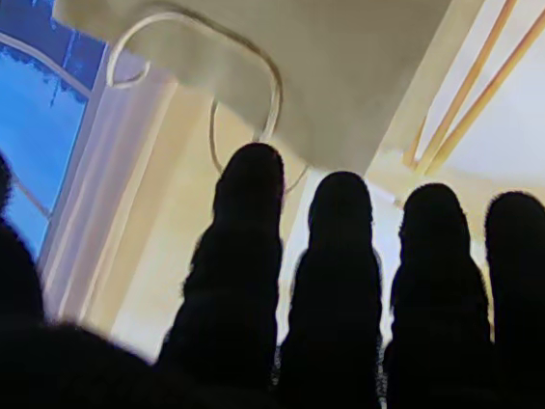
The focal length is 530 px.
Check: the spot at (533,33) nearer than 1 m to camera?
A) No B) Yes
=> B
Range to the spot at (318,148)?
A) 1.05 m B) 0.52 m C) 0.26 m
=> C
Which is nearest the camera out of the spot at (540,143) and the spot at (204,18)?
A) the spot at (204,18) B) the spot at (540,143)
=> A
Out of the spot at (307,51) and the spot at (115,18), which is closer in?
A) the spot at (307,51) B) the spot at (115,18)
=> A
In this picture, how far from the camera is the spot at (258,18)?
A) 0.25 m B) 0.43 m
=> A
